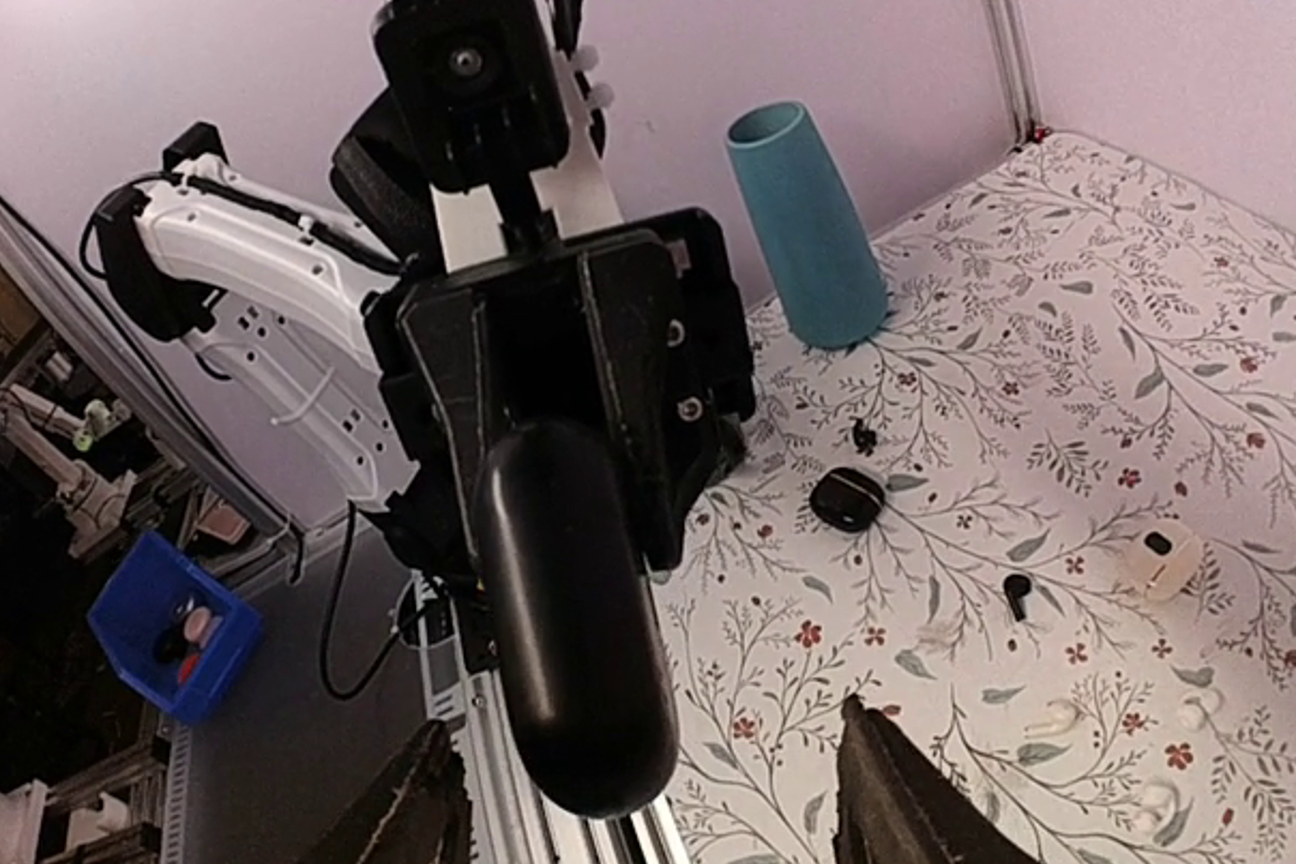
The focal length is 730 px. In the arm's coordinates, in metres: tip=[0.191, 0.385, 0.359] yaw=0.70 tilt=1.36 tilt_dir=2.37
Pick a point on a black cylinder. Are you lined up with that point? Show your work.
Black cylinder: at (582, 661)
Going straight down, the gripper lands at: (658, 758)
Error right in the picture: about -0.007 m
Error up in the picture: about 0.013 m
Picture right, in the arm's axes = (cos(yaw), sin(yaw)) = (cos(0.70), sin(0.70)) = (0.765, 0.644)
Picture up, in the arm's axes = (-sin(yaw), cos(yaw)) = (-0.644, 0.765)
Move = error right * picture right + error up * picture up = -0.007 * (0.765, 0.644) + 0.013 * (-0.644, 0.765) = (-0.014, 0.005) m
Goal = tip + move = (0.191, 0.385) + (-0.014, 0.005) = (0.177, 0.390) m
Distance to move = sqrt((-0.014)^2 + 0.005^2) = 0.015 m
Lined up (within 0.02 m)? 0.015 < 0.02, so yes
